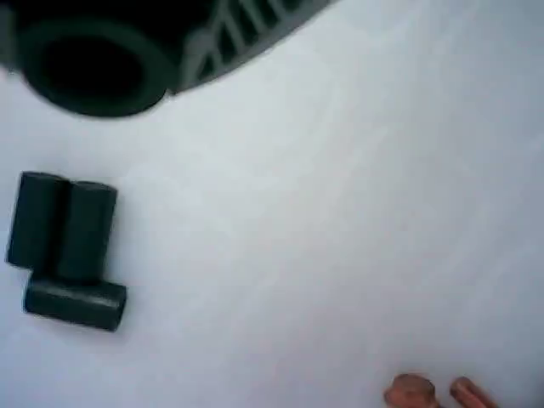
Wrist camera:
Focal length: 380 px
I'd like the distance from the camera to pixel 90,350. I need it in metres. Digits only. 0.28
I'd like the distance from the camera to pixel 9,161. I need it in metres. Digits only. 0.30
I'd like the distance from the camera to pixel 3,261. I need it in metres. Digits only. 0.28
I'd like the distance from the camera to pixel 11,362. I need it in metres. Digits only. 0.27
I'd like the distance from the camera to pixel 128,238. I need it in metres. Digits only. 0.30
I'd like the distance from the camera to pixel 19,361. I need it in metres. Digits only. 0.27
